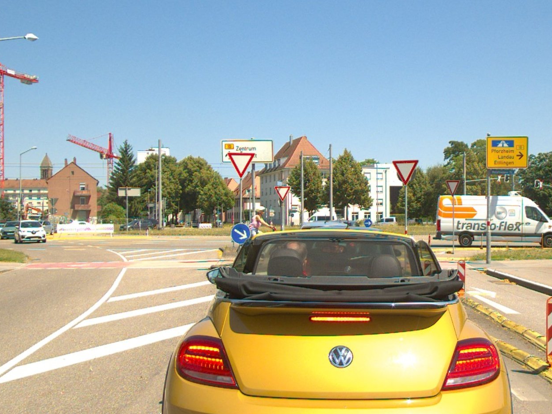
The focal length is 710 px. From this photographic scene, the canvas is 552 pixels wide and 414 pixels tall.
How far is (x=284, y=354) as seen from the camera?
3.27 metres

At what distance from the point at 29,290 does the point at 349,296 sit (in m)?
15.7

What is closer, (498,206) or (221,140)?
(221,140)

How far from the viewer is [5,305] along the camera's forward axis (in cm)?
1444

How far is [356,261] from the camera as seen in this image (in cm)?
460

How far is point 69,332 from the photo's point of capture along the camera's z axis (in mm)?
10241

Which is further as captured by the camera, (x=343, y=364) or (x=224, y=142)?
(x=224, y=142)

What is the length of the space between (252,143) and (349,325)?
2244 centimetres

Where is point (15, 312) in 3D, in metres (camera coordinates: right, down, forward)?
(-4.61, 1.79, 13.17)

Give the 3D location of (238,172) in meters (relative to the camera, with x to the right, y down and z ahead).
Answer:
(-1.09, -0.97, 21.54)

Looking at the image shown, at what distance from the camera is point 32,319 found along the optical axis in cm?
1210

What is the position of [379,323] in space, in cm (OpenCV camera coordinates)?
(50, 54, 340)

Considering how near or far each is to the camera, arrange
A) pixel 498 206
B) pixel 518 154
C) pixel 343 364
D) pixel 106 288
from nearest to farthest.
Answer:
pixel 343 364 < pixel 106 288 < pixel 518 154 < pixel 498 206

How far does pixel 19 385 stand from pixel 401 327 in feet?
16.0

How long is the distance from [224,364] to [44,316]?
9.62 m

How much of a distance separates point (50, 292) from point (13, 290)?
4.44 ft

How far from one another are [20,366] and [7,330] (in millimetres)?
3052

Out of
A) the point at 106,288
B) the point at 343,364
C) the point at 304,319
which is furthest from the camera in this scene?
the point at 106,288

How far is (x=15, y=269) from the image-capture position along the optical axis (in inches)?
1038

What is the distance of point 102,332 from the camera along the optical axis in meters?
10.2

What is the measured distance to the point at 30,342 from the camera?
9.66 m

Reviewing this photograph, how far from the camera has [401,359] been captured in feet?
10.6
